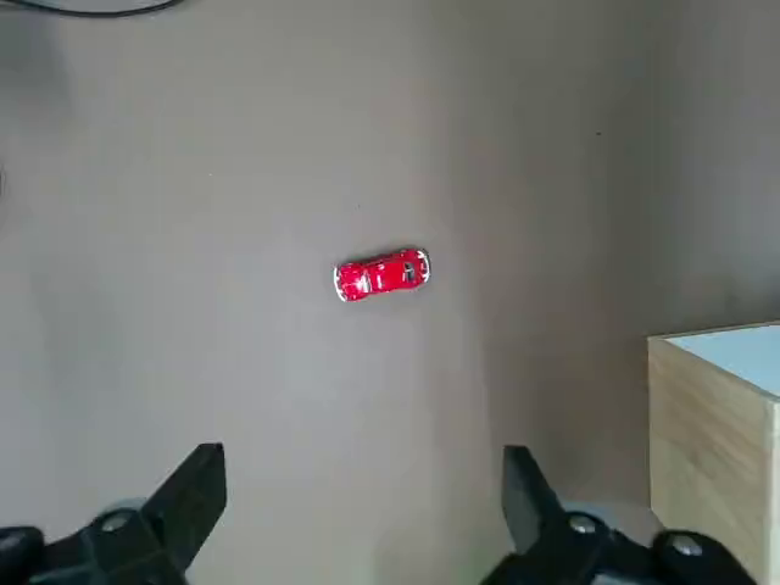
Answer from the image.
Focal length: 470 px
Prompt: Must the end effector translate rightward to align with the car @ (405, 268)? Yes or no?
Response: yes

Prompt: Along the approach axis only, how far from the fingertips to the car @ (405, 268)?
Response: 42.9 cm

